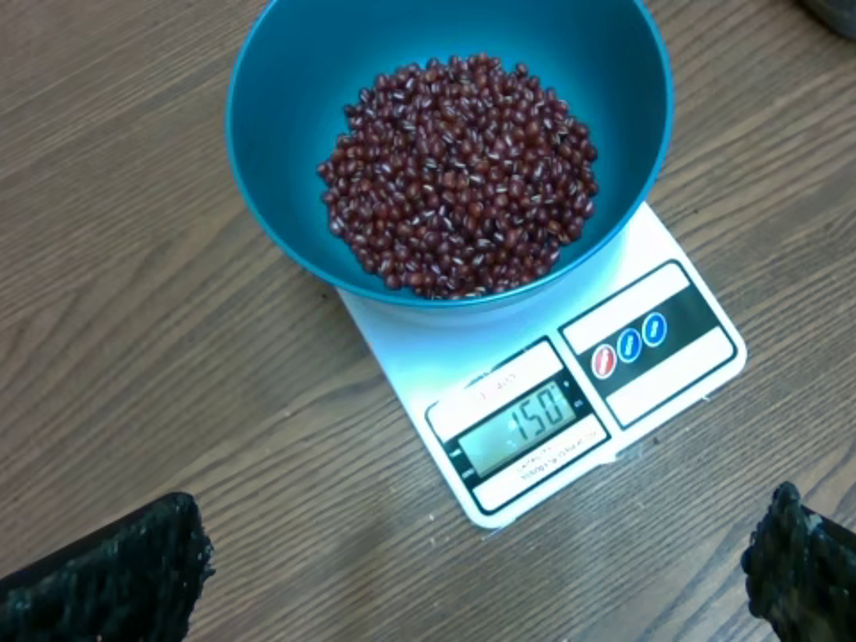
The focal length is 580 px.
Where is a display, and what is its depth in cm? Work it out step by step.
Position in the image: (525, 425)
Edge pixels: (470, 458), (564, 398)
Span in pixels = √((564 − 470)² + (458 − 398)²) = 112 px
Real span ≈ 5.1 cm
Depth = focal length × real span / span in pixels = 580 × 5.1 / 112 = 26.4 cm
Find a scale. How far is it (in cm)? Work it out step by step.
Position in the image: (541, 380)
Edge pixels: (409, 417), (682, 252)
Span in pixels = √((682 − 409)² + (417 − 252)²) = 319 px
Real span ≈ 15.2 cm
Depth = focal length × real span / span in pixels = 580 × 15.2 / 319 = 27.6 cm
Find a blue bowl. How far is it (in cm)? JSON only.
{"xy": [321, 45], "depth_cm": 25.4}
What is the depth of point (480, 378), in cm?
26.8
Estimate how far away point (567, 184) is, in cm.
26.0
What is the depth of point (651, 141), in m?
0.216
